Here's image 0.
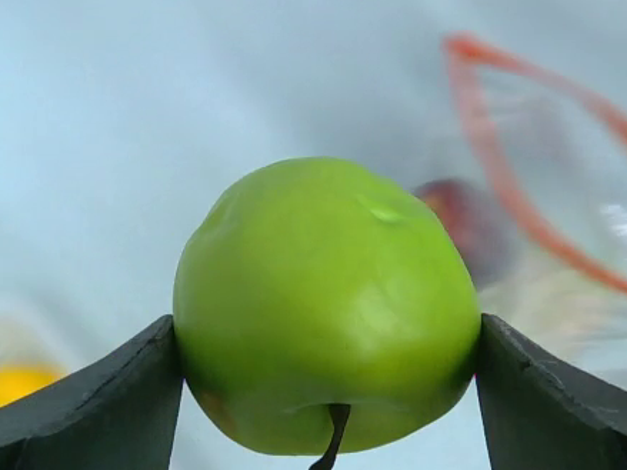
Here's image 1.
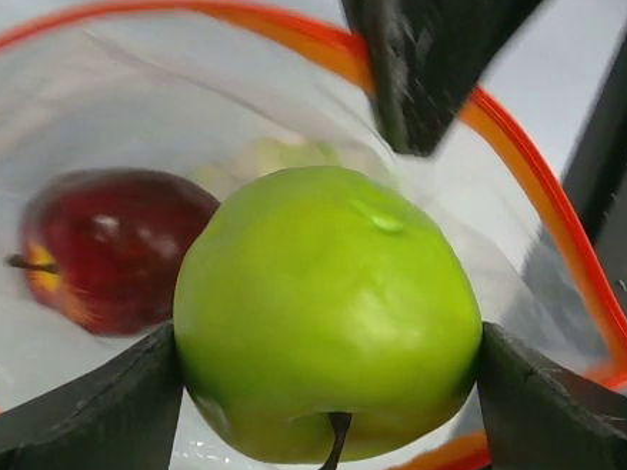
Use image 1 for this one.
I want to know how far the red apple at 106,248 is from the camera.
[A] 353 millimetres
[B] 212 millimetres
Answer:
B
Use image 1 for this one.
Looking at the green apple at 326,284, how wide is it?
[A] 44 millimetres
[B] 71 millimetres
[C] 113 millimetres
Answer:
B
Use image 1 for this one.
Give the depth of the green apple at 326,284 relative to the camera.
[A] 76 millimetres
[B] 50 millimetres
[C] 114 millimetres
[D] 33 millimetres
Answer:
C
